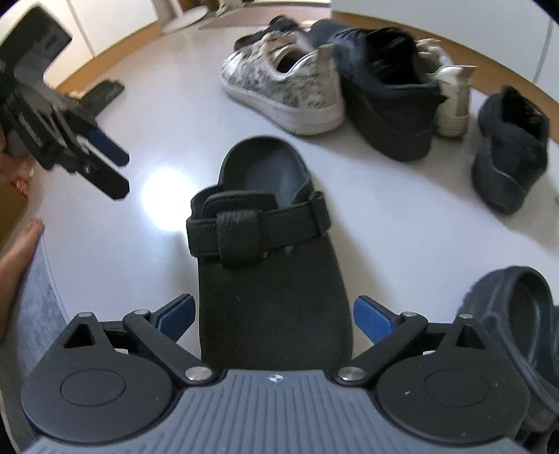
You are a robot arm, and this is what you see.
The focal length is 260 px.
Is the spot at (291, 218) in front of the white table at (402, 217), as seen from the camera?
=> yes
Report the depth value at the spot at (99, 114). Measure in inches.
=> 20.0 in
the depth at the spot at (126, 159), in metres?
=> 0.237 m
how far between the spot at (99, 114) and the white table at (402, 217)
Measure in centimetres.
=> 72.2 cm
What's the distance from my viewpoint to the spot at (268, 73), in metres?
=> 0.276 m
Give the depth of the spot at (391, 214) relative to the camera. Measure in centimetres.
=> 25.2 cm
